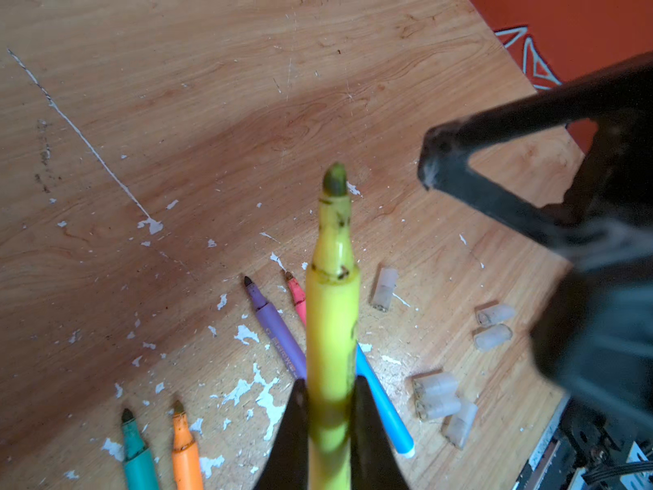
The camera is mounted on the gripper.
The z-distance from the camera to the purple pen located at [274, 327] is 21.1 cm.
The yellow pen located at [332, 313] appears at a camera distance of 7.0 cm.
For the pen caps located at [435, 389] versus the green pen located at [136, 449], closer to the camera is the green pen.
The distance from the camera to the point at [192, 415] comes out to 19.4 cm.
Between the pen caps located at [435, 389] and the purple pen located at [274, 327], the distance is 14.7 cm.
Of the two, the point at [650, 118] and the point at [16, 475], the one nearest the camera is the point at [650, 118].
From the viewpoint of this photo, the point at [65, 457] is 17.0 cm away.
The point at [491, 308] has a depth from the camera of 28.4 cm.
